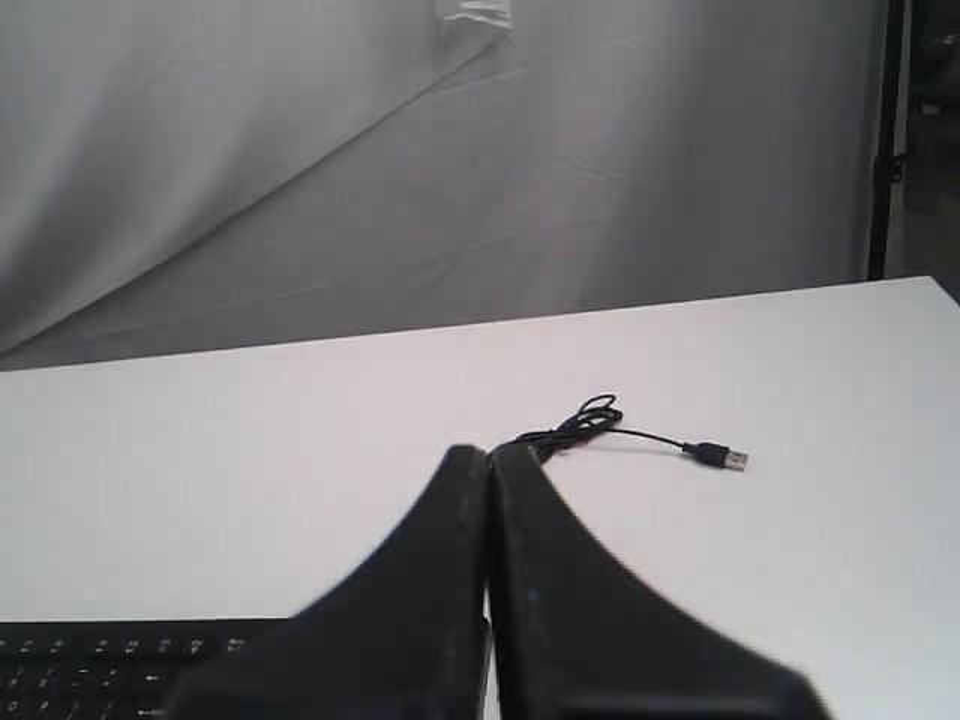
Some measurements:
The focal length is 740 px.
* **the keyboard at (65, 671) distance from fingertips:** 38.7 centimeters.
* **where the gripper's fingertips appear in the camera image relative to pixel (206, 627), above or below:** Above.
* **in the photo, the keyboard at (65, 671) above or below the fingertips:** Below.
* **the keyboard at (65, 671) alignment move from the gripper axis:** Left by 22.1 centimeters / down by 23.7 centimeters.
